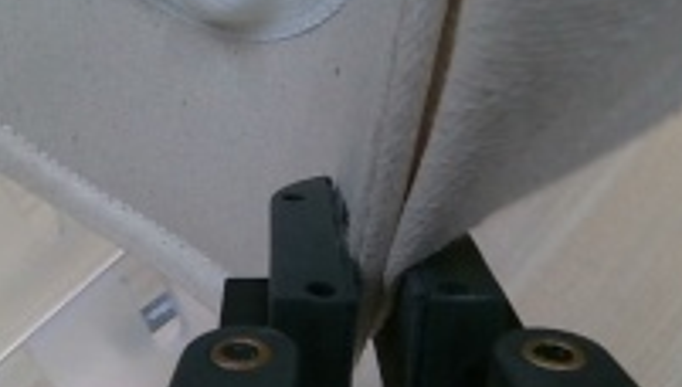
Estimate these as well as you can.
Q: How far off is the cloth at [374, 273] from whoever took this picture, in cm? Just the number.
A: 9.5
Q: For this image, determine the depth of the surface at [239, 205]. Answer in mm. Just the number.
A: 160
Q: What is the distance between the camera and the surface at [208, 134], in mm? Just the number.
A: 164
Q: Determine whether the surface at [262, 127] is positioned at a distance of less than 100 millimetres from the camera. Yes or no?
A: no
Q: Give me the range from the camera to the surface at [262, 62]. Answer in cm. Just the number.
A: 15.4
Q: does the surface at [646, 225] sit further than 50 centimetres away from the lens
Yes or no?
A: no
